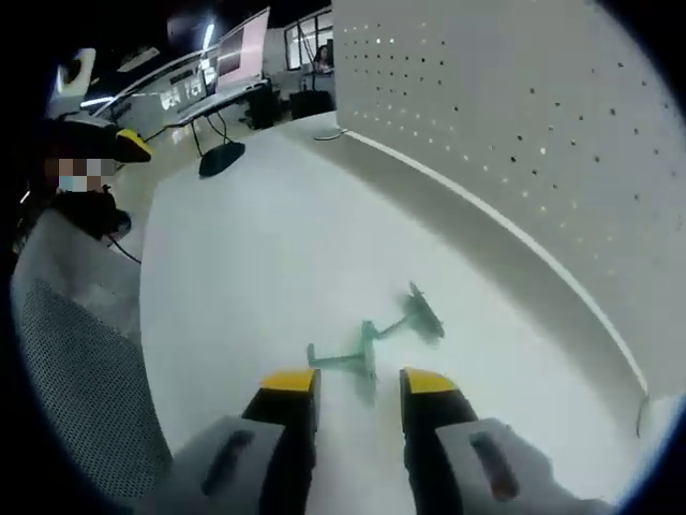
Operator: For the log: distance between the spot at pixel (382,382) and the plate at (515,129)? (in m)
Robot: 0.241 metres.
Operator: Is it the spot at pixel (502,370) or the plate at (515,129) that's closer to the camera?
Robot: The spot at pixel (502,370).
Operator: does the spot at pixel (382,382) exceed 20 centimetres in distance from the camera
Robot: No.
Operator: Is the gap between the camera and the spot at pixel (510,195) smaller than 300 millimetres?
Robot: Yes.
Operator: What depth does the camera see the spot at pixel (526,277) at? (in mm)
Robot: 173 millimetres.
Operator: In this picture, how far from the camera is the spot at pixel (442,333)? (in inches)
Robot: 5.3 inches.
